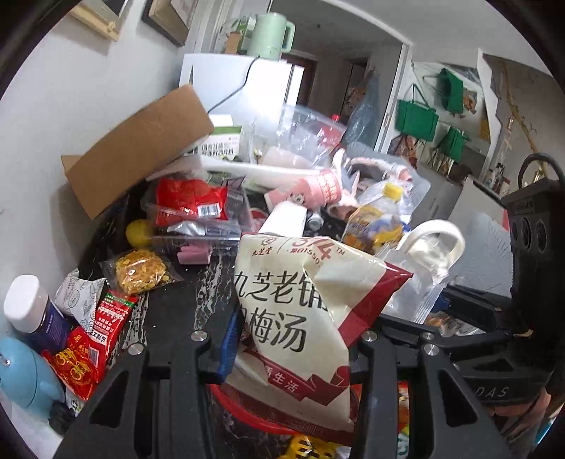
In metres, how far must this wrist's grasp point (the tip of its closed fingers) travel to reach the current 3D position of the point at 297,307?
0.046

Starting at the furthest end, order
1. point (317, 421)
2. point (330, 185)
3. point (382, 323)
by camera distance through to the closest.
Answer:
point (330, 185), point (382, 323), point (317, 421)

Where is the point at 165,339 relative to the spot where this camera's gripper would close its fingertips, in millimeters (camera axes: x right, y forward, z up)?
(-151, 102, -97)

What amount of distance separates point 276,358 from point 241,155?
0.602 metres

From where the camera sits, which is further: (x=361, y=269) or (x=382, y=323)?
(x=382, y=323)

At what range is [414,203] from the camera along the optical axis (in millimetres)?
535

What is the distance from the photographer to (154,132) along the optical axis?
0.231 m

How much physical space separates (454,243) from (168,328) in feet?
1.381

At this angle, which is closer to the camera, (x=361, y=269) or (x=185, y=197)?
(x=361, y=269)

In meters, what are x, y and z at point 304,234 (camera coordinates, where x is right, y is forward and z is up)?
(0.052, 0.490, 0.009)

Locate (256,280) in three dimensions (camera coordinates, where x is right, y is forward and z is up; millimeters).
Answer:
(-12, 102, -20)

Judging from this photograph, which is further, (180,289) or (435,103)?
(435,103)

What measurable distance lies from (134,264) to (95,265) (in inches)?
4.22

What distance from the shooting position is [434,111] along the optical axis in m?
1.333

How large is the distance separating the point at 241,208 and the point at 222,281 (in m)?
0.156

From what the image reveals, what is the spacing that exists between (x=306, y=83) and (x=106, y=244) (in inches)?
151.26

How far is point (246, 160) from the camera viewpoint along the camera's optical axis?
594 millimetres

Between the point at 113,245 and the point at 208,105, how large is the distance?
0.670 meters

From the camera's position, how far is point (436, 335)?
0.081 meters

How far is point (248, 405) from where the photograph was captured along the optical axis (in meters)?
0.088

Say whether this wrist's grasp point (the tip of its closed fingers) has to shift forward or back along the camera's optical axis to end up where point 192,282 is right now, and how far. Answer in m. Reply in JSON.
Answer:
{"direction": "forward", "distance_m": 0.192}

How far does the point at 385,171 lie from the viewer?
0.592 m

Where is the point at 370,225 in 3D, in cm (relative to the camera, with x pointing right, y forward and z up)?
(12.8, 29.5, 1.9)

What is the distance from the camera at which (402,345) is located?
8.8 centimetres

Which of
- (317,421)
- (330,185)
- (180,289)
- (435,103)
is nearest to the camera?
(317,421)

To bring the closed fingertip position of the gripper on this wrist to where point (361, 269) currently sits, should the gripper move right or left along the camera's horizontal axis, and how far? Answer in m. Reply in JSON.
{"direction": "right", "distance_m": 0.032}

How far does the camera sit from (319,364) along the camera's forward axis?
0.238 ft
